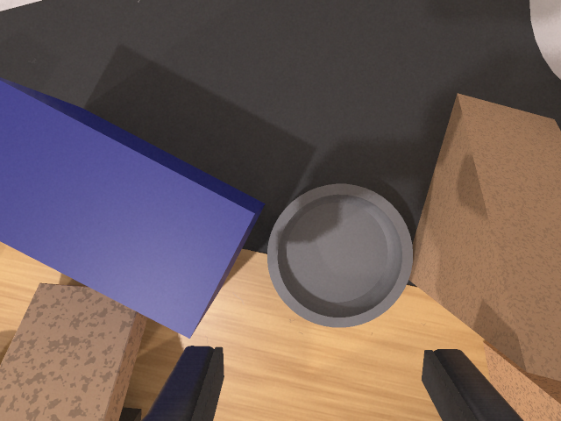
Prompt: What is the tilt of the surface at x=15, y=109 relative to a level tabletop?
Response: About 0°.

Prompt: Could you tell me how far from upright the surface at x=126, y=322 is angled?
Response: About 51°.

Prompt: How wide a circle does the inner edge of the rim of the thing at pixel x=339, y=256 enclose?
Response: About 56 millimeters.

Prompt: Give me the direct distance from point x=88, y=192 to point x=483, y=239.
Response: About 128 millimeters.

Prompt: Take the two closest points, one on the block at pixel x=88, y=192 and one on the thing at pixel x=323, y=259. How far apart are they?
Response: About 8 millimeters.

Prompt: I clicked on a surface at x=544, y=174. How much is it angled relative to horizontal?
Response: About 46°.

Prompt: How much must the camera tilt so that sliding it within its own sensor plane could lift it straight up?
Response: About 86°.

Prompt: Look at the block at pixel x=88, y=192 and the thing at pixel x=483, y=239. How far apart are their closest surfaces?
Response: About 73 millimeters.

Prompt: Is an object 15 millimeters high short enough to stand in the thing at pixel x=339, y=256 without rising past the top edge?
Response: No.

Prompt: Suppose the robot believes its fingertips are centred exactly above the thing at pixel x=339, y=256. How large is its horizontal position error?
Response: About 23 millimeters.

